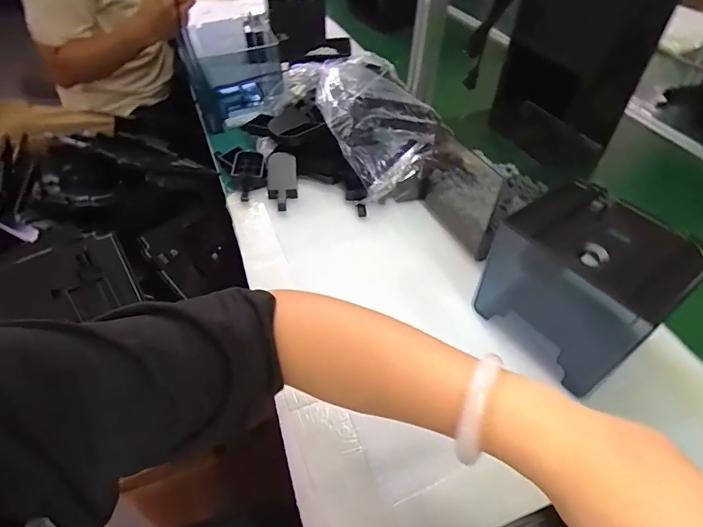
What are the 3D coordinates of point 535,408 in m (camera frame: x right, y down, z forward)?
(0.104, 0.082, 0.242)

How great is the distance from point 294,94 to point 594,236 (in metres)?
0.58

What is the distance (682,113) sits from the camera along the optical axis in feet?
3.44

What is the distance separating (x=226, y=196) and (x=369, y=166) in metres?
0.23

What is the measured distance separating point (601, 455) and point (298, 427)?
10.93 inches

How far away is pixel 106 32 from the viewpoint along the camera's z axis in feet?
3.29

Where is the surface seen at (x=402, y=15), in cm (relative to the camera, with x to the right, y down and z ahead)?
(16.6, -81.0, 139.3)

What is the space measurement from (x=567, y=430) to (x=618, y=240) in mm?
254

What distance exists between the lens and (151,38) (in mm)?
1028

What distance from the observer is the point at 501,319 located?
0.50 metres

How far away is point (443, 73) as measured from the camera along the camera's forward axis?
2.837 feet

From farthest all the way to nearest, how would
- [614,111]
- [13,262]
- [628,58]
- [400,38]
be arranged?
[400,38] → [614,111] → [628,58] → [13,262]

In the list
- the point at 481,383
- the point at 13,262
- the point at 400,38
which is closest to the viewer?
the point at 481,383

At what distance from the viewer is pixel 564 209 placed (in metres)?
0.43

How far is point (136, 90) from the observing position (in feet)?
3.79

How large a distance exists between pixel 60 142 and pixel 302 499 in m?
0.70

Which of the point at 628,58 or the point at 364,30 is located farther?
the point at 364,30

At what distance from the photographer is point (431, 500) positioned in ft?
1.22

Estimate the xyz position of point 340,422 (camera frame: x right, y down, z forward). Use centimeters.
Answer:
(-1.1, 15.6, 41.8)

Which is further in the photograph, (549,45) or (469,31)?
(469,31)

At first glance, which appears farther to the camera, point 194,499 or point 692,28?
point 692,28

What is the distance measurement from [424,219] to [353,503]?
389 millimetres

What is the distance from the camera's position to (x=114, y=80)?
3.564 feet
